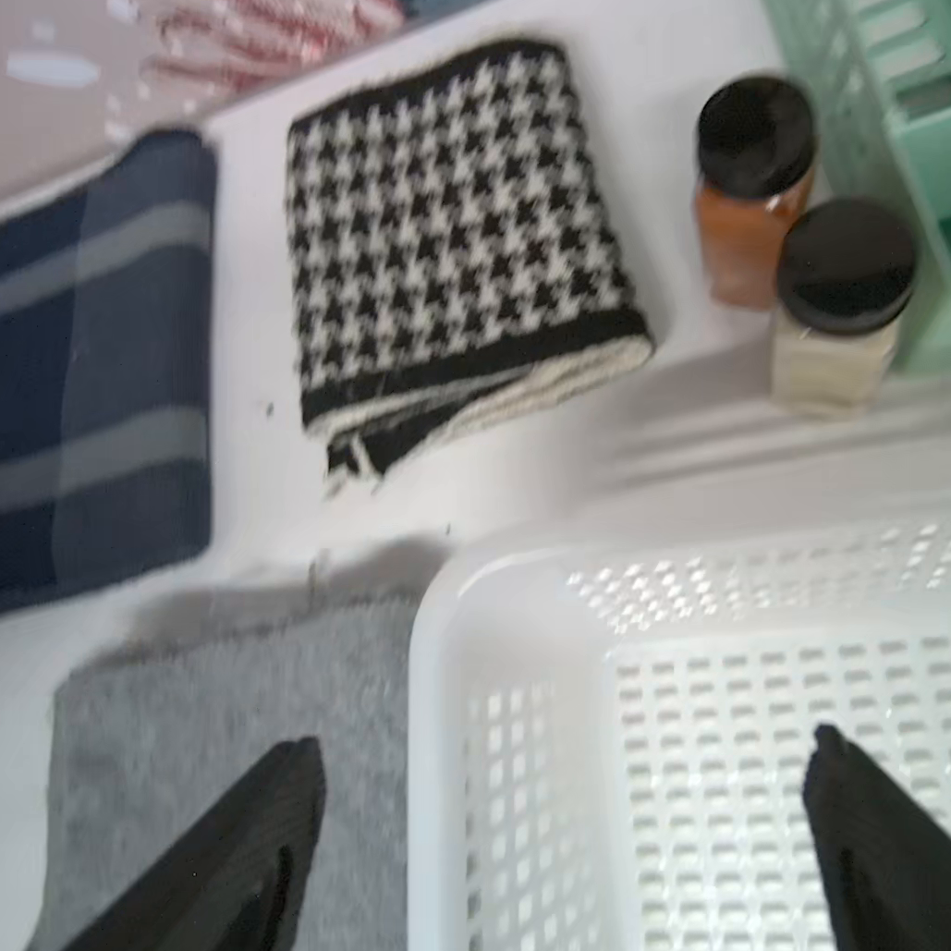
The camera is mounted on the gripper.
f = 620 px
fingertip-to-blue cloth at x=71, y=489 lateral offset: 312 millimeters to the left
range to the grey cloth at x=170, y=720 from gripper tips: 290 millimeters
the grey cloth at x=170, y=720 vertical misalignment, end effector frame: 168 millimeters down
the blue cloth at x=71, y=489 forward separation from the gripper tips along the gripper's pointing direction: 270 millimeters
